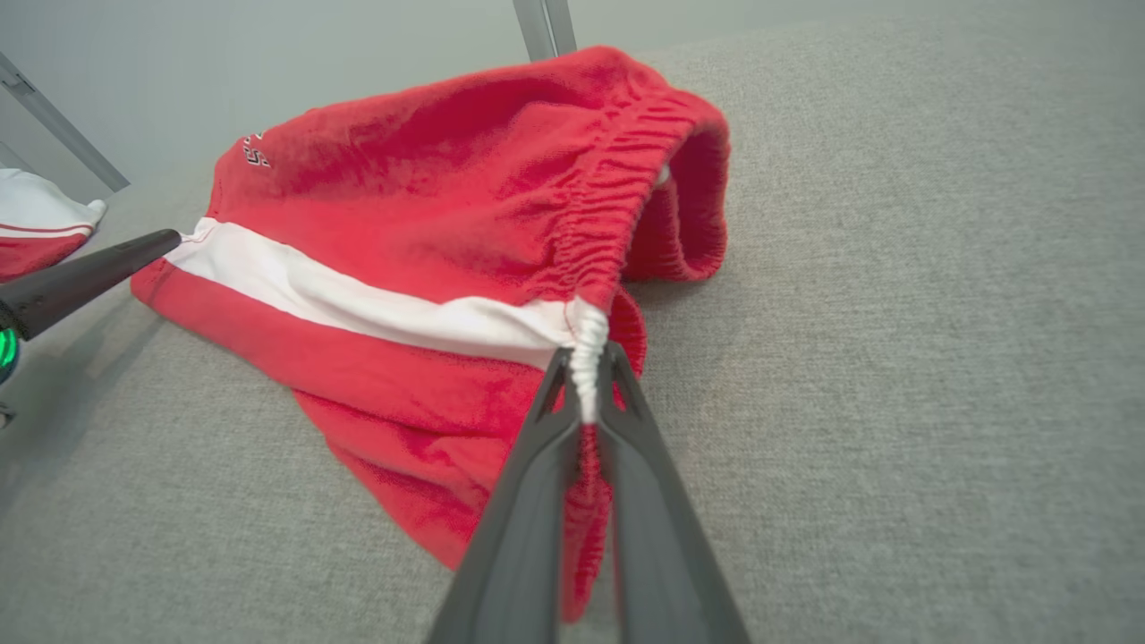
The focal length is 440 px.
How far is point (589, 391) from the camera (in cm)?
8.8
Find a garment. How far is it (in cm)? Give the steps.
Position in the image: (415, 244)
Endpoints: (303, 408), (615, 50)
Apparent size = √((615 − 303)² + (408 − 50)²) = 475 px
Real size ≈ 16.5 cm
Distance from the camera = focal length × real size ÷ apparent size = 440 × 16.5 ÷ 475 = 15.3 cm
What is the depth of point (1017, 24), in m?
0.236
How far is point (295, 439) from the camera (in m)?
0.162
